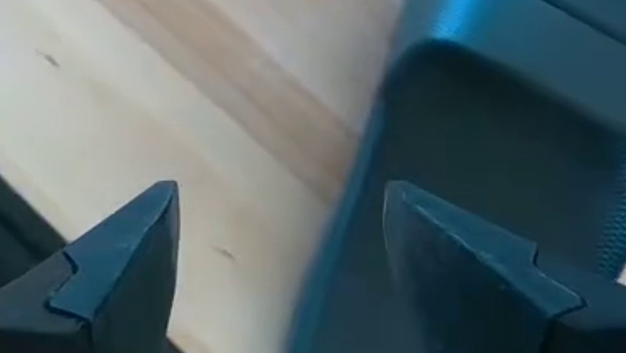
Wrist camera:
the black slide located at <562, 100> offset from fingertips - 63 millimeters right, then 15 millimeters up, then 21 millimeters forward
